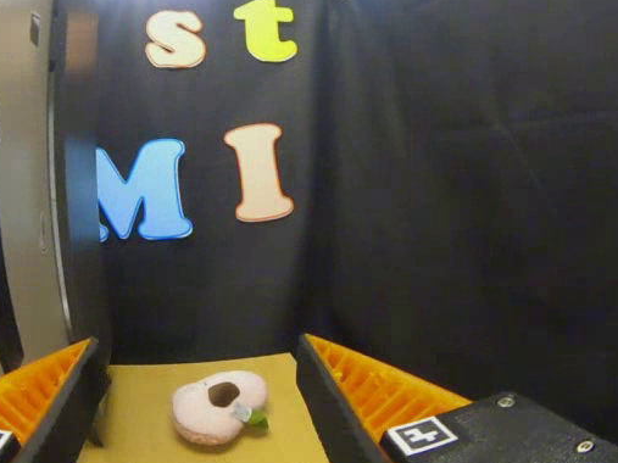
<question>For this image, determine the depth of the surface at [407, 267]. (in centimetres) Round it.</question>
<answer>84cm</answer>
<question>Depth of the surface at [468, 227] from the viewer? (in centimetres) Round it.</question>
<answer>72cm</answer>
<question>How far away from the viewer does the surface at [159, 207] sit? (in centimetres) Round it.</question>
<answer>88cm</answer>
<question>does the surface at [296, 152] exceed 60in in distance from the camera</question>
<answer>no</answer>
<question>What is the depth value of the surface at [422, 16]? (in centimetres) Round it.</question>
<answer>76cm</answer>
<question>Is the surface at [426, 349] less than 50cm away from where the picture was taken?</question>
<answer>no</answer>
